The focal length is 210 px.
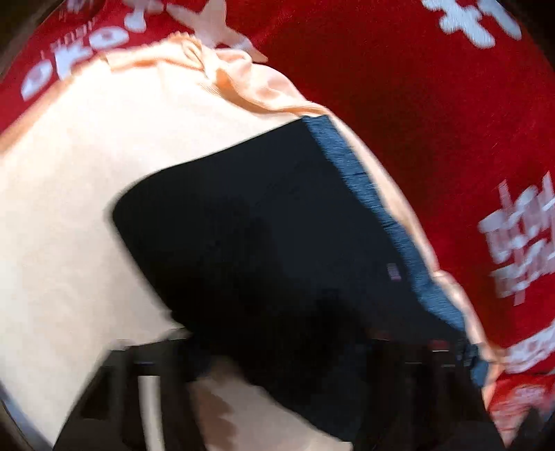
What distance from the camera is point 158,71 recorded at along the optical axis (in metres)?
0.15

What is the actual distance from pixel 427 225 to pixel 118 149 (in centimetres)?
32.0

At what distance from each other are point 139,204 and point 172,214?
29mm

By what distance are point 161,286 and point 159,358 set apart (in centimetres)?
6.2

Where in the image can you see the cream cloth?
(69,191)

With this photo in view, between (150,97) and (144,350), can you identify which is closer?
(144,350)

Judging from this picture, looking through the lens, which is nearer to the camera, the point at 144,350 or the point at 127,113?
the point at 144,350

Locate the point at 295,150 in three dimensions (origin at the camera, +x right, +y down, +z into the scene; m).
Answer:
(0.017, -0.076, 0.180)

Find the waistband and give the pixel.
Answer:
(381, 214)

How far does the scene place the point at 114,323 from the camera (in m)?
0.10

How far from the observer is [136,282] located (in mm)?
114

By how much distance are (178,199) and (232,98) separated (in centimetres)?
12.2

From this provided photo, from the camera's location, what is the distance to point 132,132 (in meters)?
0.14

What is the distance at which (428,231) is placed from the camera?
206mm

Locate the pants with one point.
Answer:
(259, 225)

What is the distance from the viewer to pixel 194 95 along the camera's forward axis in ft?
0.54

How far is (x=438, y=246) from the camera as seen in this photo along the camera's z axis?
208 millimetres

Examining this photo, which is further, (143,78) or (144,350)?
(143,78)

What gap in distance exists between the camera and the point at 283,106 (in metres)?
0.18

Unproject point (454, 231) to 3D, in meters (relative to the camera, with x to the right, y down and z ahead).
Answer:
(0.205, -0.004, 0.183)
